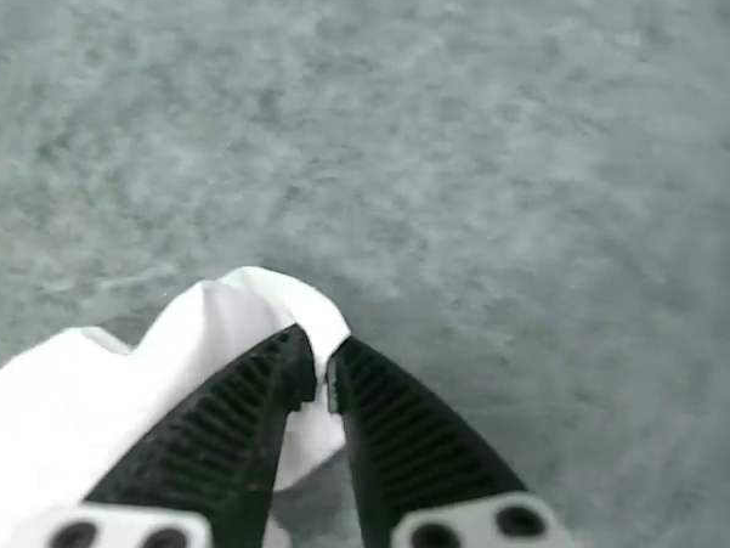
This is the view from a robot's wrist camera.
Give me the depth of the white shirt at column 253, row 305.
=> approx. 12 cm
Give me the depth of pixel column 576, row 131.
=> approx. 12 cm
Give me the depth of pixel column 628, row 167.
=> approx. 12 cm
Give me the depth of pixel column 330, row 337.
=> approx. 12 cm
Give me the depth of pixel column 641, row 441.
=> approx. 13 cm
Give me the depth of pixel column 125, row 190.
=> approx. 12 cm
